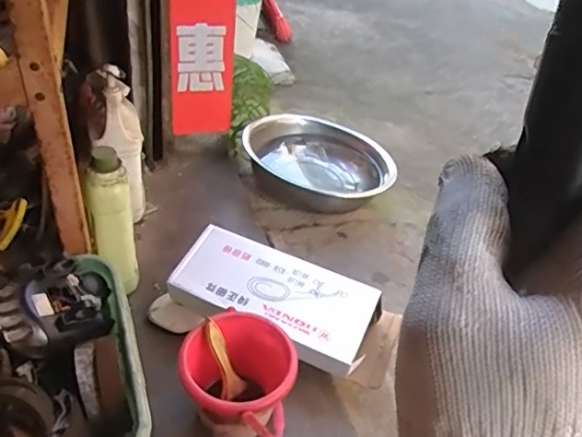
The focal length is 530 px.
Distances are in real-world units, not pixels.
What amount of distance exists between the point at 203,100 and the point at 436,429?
111.8cm

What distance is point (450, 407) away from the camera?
0.143m

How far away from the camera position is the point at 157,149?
120.9 centimetres

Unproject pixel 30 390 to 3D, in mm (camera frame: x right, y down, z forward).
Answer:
(-297, 196, 607)

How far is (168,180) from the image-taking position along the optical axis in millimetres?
1234

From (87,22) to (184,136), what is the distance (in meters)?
0.315

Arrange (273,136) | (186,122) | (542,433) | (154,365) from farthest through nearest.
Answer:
1. (273,136)
2. (186,122)
3. (154,365)
4. (542,433)

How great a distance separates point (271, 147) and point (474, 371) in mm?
1239

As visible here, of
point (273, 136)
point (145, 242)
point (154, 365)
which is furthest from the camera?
point (273, 136)

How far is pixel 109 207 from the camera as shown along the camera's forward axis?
31.19 inches

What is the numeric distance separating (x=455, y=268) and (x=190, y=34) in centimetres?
104.6

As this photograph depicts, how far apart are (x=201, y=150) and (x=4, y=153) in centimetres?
45.1

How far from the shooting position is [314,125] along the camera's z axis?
4.629 ft

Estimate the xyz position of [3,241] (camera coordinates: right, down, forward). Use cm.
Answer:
(-42.0, 3.3, 77.5)

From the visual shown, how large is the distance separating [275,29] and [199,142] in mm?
1238

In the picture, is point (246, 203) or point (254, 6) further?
point (254, 6)

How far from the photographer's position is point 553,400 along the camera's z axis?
5.30 inches

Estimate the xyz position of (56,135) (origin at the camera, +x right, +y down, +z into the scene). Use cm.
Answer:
(-28.1, -10.0, 63.8)

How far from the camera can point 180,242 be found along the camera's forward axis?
1057mm

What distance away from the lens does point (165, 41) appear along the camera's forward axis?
1.077 meters

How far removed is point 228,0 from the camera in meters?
1.093

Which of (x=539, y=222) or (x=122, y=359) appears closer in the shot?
(x=539, y=222)

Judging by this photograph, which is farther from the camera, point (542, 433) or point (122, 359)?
point (122, 359)
